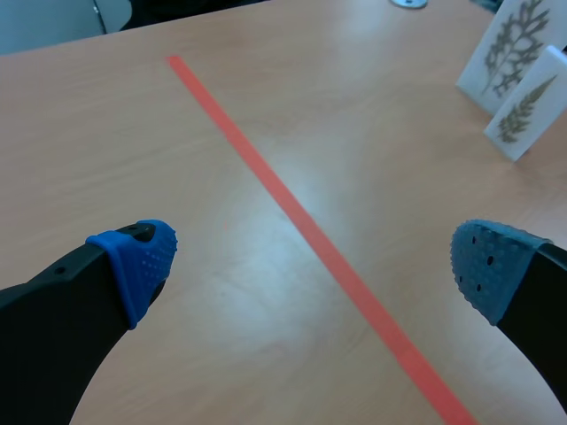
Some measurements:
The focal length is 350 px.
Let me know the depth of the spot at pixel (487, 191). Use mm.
Roughly 373 millimetres from the viewpoint.
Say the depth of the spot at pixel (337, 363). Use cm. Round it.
Roughly 26 centimetres.
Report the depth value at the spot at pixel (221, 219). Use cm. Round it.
About 33 centimetres.
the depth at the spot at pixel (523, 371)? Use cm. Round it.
The camera is 27 centimetres from the spot at pixel (523, 371).
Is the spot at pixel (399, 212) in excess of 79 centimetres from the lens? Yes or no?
no
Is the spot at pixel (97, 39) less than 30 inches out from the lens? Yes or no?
yes
